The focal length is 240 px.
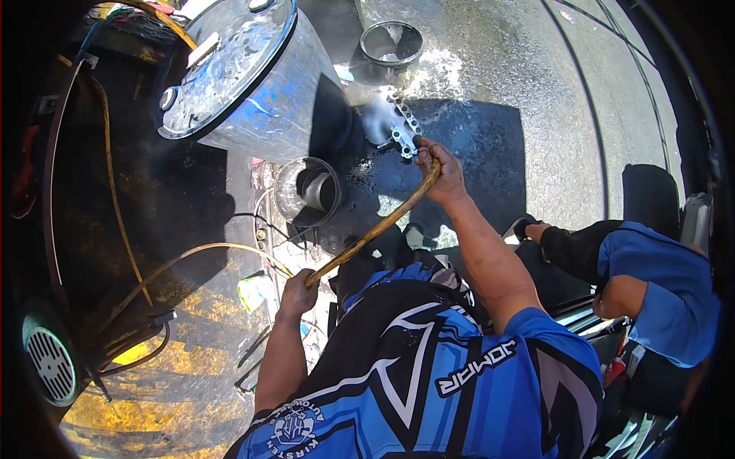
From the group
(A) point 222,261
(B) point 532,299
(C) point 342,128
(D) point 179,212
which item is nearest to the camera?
(B) point 532,299

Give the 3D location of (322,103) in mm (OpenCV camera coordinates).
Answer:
(-163, -495, 736)

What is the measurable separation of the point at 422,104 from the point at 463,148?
0.356 meters

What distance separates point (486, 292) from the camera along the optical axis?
36.5cm

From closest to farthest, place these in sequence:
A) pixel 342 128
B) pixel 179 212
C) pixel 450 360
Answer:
pixel 450 360
pixel 179 212
pixel 342 128

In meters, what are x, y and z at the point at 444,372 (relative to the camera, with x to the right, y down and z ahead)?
(0.073, 0.126, 0.191)

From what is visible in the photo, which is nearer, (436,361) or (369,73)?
(436,361)

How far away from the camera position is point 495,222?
1.266 meters

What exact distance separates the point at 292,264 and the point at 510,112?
1.718 metres

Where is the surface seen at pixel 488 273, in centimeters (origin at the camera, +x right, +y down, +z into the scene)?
(20.3, 5.7, 35.8)

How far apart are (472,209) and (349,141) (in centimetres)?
108.8

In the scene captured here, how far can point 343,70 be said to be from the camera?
120.7 centimetres

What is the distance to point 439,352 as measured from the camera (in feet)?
0.729

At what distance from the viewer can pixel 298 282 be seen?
1.678 feet

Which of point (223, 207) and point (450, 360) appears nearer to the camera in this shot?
point (450, 360)

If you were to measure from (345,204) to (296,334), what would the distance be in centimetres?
97.7

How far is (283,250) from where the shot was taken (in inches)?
56.41

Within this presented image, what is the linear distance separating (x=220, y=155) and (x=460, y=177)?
1224 mm

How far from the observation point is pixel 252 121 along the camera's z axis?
20.65 inches

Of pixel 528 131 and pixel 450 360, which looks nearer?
pixel 450 360

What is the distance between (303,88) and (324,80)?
14.3 centimetres

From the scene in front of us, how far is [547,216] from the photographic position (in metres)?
1.181

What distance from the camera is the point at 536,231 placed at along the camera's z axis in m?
0.923
